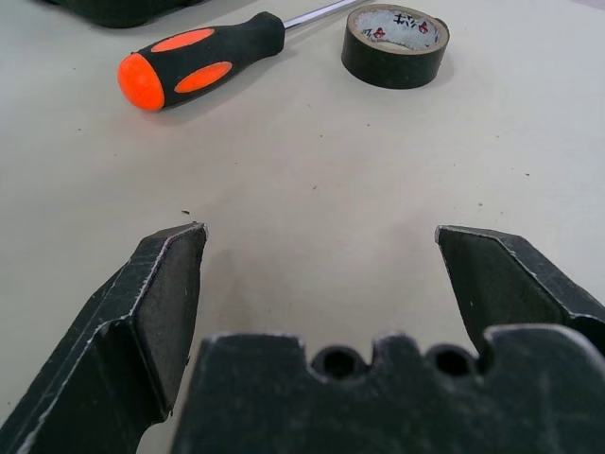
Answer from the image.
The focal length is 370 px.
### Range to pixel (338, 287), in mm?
111 mm

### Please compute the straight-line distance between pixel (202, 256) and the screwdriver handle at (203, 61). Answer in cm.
9.1 cm

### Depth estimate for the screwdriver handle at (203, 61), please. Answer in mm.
157 mm

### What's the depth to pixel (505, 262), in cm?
7.2 cm

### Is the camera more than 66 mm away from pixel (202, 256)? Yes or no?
yes

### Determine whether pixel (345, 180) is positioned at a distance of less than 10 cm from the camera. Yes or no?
no

